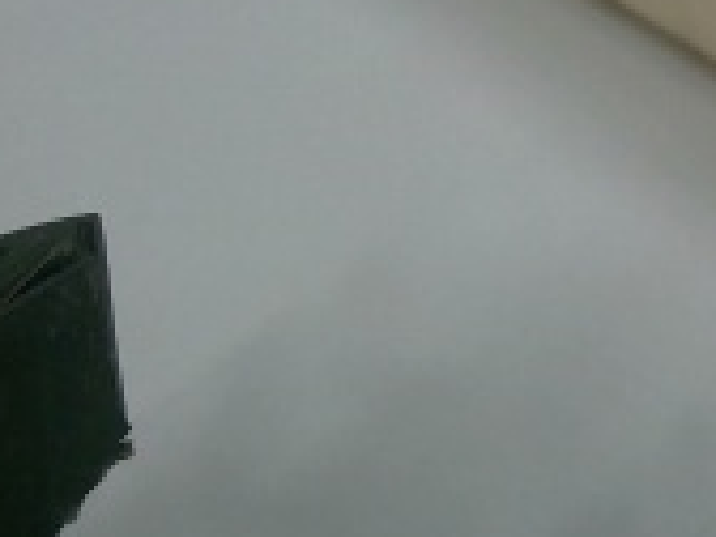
**Question:** Which of the table near [586, 193] and point [19, 360] is the camera farther from? Tell me briefly.
**Answer:** The table near [586, 193].

**Question:** Quick one: depth of point [147, 78], in cm? Tell me briefly.
**Answer:** It's about 22.9 cm away.

**Question:** What's the range from the camera to point [326, 534], in cm? Tell me briefly.
**Answer:** It's roughly 16.2 cm from the lens.

**Question:** Judge whether point [296, 262] lies more than 30 cm away from the camera. Reply YES or NO.
**Answer:** NO.

**Question:** How far would I have to move to get from the table near [586, 193] to point [147, 78] in a straight line, in cm? Tell me briefly.
**Answer:** Straight line: 10.9 cm.

**Question:** Work out how far point [10, 343] is from the camera's viewpoint. In cm, please. Tell me briefly.
**Answer:** It's about 7.7 cm away.

